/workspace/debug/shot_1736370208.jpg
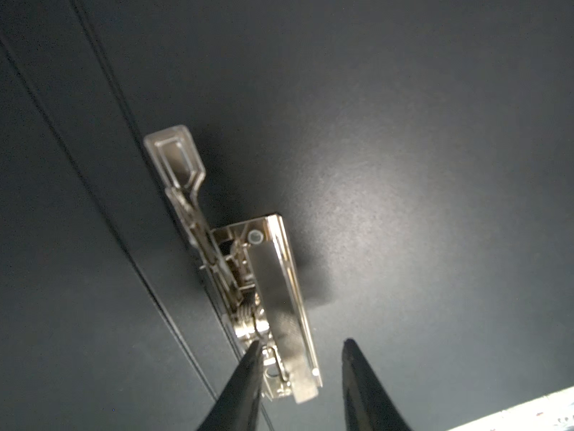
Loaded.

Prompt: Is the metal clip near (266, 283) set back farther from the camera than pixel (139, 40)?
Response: yes

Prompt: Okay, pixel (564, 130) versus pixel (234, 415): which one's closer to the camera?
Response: pixel (234, 415)

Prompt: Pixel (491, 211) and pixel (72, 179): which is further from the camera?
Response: pixel (491, 211)

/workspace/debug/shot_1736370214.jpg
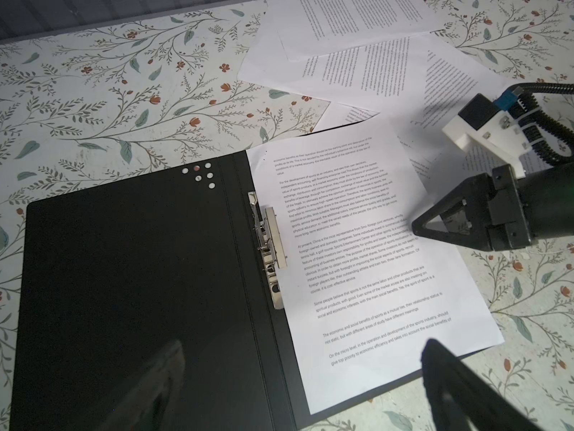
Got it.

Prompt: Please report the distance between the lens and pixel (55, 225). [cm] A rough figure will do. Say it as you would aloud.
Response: thirty-one centimetres

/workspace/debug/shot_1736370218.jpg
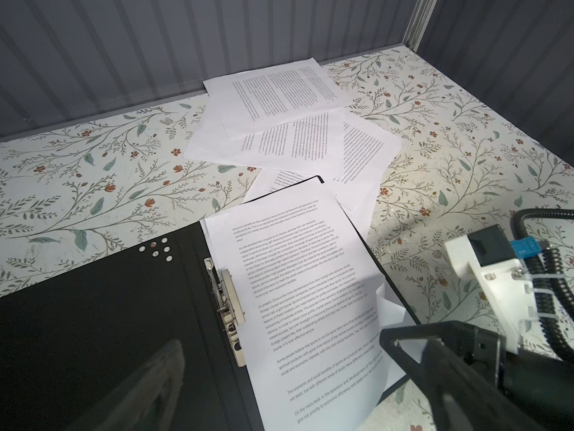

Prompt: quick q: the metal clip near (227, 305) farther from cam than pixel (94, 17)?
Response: no

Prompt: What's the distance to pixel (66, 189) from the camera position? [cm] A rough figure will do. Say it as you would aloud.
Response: forty-one centimetres

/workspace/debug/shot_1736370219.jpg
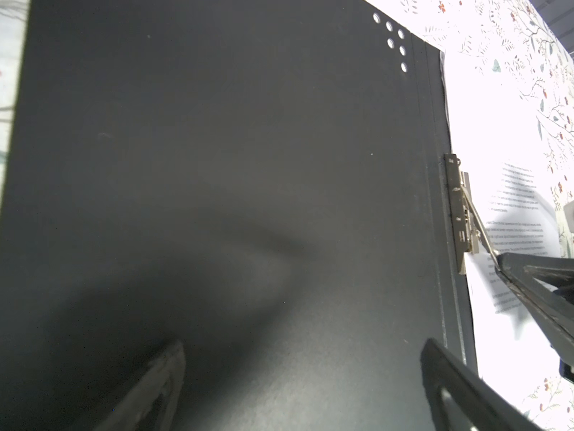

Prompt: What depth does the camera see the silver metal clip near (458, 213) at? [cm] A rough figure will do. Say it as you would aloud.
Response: twenty centimetres

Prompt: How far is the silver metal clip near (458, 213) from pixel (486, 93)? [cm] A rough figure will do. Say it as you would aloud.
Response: eighteen centimetres

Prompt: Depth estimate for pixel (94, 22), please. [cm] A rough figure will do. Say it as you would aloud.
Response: ten centimetres

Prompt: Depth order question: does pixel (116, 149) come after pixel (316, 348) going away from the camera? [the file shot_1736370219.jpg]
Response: no

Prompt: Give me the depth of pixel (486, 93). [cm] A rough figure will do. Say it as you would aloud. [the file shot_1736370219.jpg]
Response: twenty-seven centimetres

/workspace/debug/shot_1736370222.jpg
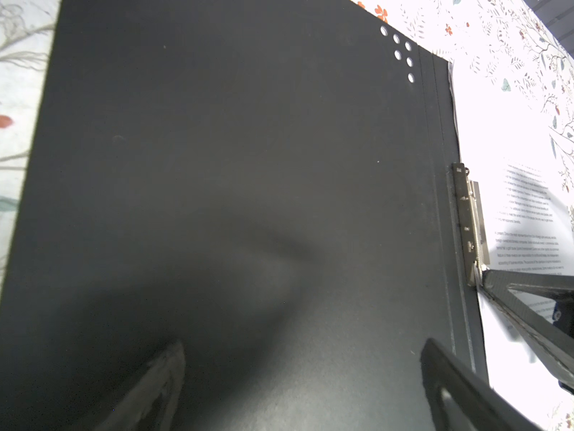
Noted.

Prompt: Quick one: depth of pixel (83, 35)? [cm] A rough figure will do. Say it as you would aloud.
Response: eleven centimetres

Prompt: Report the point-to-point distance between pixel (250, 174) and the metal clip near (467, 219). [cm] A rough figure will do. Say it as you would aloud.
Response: eighteen centimetres

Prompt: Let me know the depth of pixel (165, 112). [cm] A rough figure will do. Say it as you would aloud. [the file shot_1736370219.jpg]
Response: eleven centimetres

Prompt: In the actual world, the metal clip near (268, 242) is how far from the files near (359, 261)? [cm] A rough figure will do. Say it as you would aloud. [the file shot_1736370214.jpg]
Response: eleven centimetres

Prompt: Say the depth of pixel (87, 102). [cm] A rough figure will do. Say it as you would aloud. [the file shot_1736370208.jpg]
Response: seven centimetres

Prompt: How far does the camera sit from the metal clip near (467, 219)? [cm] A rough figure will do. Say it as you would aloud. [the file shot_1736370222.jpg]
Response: nineteen centimetres

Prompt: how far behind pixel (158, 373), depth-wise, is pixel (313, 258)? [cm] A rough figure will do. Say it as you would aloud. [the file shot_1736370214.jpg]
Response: twenty-one centimetres

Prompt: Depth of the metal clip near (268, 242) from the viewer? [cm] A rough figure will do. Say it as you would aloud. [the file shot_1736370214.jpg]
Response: twenty-nine centimetres

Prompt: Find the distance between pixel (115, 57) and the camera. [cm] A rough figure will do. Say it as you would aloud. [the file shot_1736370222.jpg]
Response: eleven centimetres

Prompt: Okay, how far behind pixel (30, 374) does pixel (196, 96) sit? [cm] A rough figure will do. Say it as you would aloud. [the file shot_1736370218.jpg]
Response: twenty-seven centimetres

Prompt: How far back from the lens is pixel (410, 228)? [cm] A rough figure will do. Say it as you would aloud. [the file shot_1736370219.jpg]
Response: seventeen centimetres

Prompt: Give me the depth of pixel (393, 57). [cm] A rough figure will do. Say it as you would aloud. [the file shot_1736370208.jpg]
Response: seven centimetres

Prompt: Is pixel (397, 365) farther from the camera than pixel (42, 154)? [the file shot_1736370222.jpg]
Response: yes

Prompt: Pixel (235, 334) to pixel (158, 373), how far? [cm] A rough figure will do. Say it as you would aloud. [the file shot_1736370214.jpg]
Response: twenty centimetres

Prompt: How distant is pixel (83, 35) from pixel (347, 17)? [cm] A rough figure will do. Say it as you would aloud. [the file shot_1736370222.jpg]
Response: seventeen centimetres

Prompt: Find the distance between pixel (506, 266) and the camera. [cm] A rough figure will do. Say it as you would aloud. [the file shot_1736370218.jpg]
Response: eighteen centimetres

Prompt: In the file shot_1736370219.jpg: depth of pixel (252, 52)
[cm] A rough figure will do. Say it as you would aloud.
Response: thirteen centimetres

